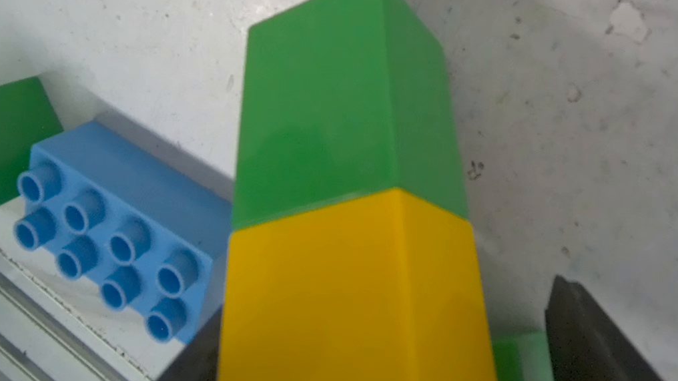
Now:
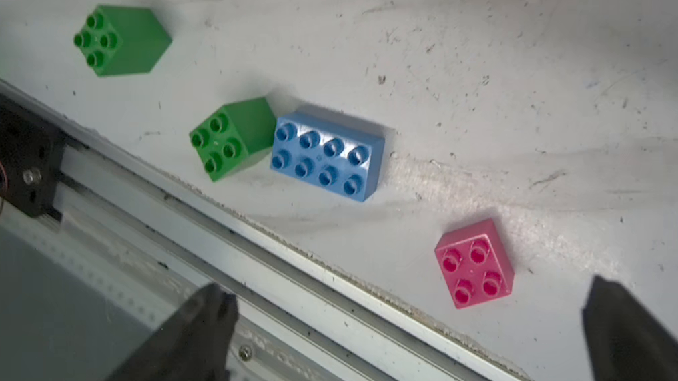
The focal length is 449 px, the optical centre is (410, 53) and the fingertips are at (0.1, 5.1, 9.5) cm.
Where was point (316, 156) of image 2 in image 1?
[101, 243]
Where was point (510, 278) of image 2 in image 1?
out of view
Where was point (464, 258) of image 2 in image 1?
out of view
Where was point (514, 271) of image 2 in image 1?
out of view
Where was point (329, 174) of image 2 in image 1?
[122, 286]
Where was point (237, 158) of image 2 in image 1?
out of view
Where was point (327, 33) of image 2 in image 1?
out of view
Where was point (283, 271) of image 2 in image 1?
[82, 355]
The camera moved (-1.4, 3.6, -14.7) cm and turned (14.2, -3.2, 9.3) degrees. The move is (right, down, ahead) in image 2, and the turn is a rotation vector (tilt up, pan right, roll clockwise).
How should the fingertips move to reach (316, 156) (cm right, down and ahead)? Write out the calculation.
Match in image 1: (101, 243)
Lens distortion: small
With the camera's turn undone = (101, 243) rotated by (-14.2, 3.2, -9.3) degrees = (137, 437)
Parallax in y = 437 - 156 = 281 px
Pixels from centre = 437 - 53 = 384 px
Depth = (focal length · move down - pixels from centre · move ahead) / parallax = (449 · 3.6 - 384 · (-14.7)) / 281 = (1616.4 - (-5644.8)) / 281 = 7261.2 / 281 = 25.8 cm
Right of the camera ≈ -5.4 cm
Down from the camera ≈ 5.5 cm
From the fingertips = (right, down, depth) - fingertips = (-5.4, 5.5, 25.8) - (0.1, 5.1, 9.5) = (-5.5, 0.4, 16.3) cm
Is that point where the fingertips would close? no
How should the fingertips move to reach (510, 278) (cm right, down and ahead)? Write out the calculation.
Match in image 1: out of view, so can't triangulate
Depth ≈ 23.4 cm
Right of the camera ≈ 5.3 cm
Down from the camera ≈ 11.0 cm
From the fingertips = (right, down, depth) - fingertips = (5.3, 11.0, 23.4) - (0.1, 5.1, 9.5) = (5.2, 5.9, 13.9) cm
Is that point where the fingertips would close? no
